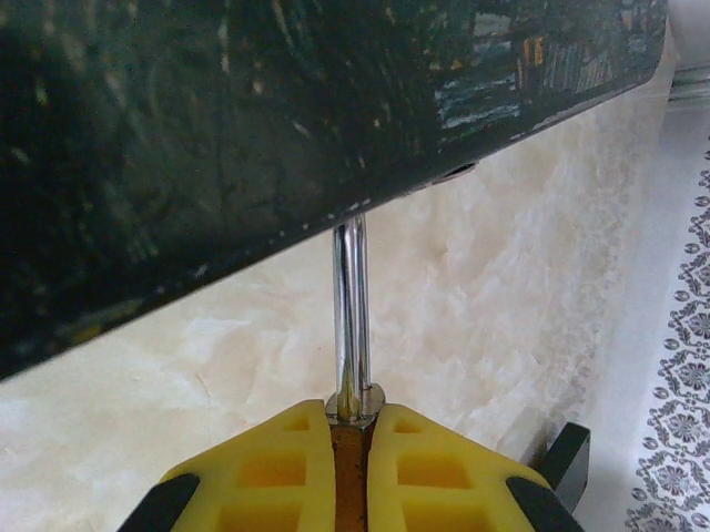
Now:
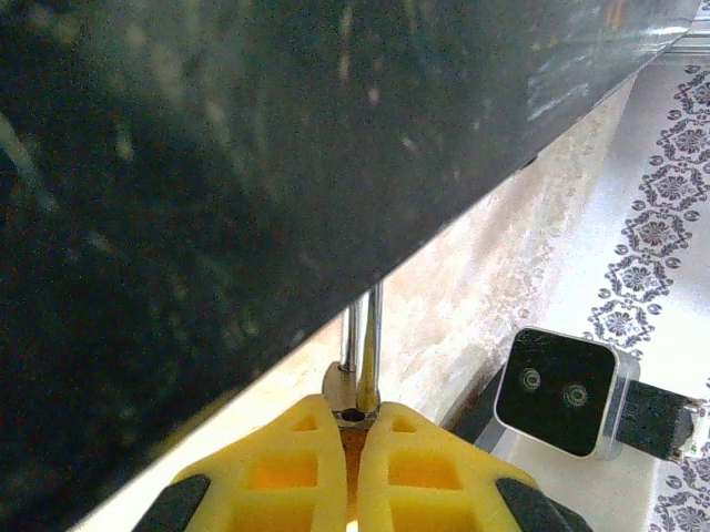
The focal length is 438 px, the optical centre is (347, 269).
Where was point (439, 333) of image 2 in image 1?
[485, 393]
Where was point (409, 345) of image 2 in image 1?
[453, 407]
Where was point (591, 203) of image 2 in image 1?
[645, 248]
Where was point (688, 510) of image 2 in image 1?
out of view
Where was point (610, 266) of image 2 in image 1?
[678, 312]
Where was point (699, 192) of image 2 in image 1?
out of view
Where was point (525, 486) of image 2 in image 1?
on the gripper
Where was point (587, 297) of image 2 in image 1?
[657, 348]
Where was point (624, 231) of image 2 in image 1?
[686, 274]
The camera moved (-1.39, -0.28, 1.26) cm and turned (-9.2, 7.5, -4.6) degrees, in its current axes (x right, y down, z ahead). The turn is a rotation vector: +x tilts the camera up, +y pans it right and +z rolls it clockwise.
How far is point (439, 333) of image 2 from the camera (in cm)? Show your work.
Same point in image 1: (485, 393)
Lens distortion: small
Corrected for the turn = (485, 393) rotated by (9.2, -7.5, 4.6) degrees = (414, 325)
Shift in x = 414 - 439 = -25 px
Pixels from centre = 414 - 347 = 67 px
Depth = (focal length × move right - pixels from centre × move ahead) / shift = (438 × (-1.39) - 67 × 1.26) / (-25) = (-608.82 - 84.42) / (-25) = -693.24 / (-25) = 27.7 cm
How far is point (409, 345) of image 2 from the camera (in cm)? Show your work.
Same point in image 1: (453, 407)
Lens distortion: small
Corrected for the turn = (453, 407) rotated by (9.2, -7.5, 4.6) degrees = (383, 336)
Shift in x = 383 - 409 = -26 px
Pixels from centre = 383 - 347 = 36 px
Depth = (focal length × move right - pixels from centre × move ahead) / shift = (438 × (-1.39) - 36 × 1.26) / (-26) = (-608.82 - 45.36) / (-26) = -654.18 / (-26) = 25.2 cm
